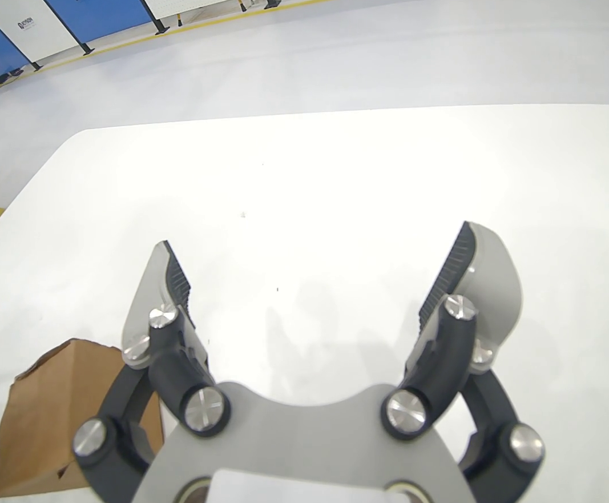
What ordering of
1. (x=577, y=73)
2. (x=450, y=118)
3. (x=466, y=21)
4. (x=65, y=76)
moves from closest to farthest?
1. (x=450, y=118)
2. (x=577, y=73)
3. (x=466, y=21)
4. (x=65, y=76)

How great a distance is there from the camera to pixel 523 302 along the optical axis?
0.210 metres

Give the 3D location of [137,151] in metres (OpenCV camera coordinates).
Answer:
(-0.285, -0.172, 0.453)

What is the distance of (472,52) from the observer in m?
1.391

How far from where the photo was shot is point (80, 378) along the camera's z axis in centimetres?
18.3

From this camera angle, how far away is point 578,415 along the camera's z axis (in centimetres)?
17.2

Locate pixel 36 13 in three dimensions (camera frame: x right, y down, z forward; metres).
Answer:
(-3.760, -3.276, 3.124)

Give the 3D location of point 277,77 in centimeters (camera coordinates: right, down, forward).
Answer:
(-16.5, -120.6, 178.8)

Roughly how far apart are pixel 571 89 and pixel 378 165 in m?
1.520

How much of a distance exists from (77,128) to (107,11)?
213.5 centimetres

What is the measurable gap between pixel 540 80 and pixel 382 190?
1.559 meters

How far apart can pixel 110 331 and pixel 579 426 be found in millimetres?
402

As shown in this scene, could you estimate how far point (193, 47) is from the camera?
2.504 metres

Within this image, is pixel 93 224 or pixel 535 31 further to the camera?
pixel 535 31

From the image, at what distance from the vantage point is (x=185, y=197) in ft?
1.197

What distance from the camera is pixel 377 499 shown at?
0.049 m

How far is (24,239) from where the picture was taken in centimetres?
41.6

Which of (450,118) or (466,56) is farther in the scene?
(466,56)

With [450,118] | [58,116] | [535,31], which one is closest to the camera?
[450,118]

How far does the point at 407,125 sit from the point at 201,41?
3.174 metres

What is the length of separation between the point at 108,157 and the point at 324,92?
4.719ft

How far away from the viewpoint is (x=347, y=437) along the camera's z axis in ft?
0.186
